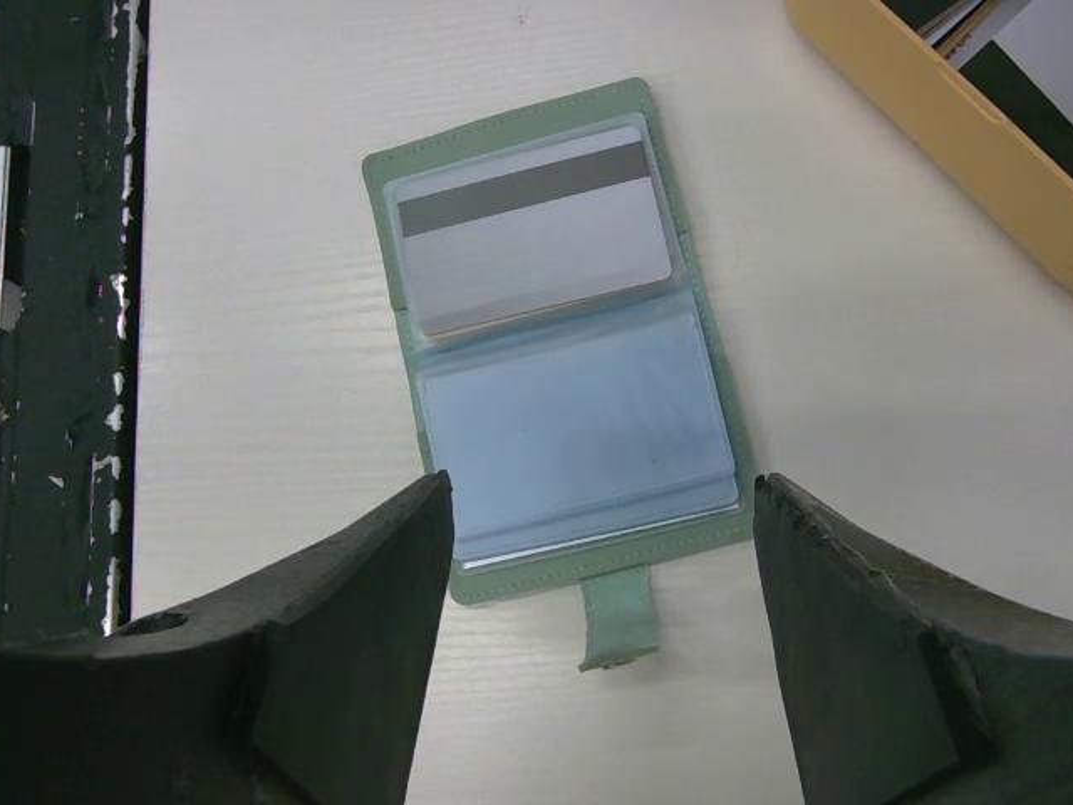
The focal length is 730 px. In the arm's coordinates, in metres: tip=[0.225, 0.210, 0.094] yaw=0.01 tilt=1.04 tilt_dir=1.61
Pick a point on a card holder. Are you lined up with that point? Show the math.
Card holder: at (579, 420)
Where the gripper would land, going straight down: (616, 497)
Offset right in the image ~ -0.012 m
Offset up in the image ~ 0.025 m
Image right, in the arm's axes = (cos(yaw), sin(yaw)) = (cos(0.01), sin(0.01)) = (1.000, 0.010)
Image up, in the arm's axes = (-sin(yaw), cos(yaw)) = (-0.010, 1.000)
Move = offset right * image right + offset up * image up = -0.012 * (1.000, 0.010) + 0.025 * (-0.010, 1.000) = (-0.012, 0.025) m
New position = tip + move = (0.225, 0.210) + (-0.012, 0.025) = (0.213, 0.235) m
Length of the move = sqrt((-0.012)**2 + 0.025**2) = 0.028 m
Lined up (within 0.02 m)? 0.028 >= 0.02, so no
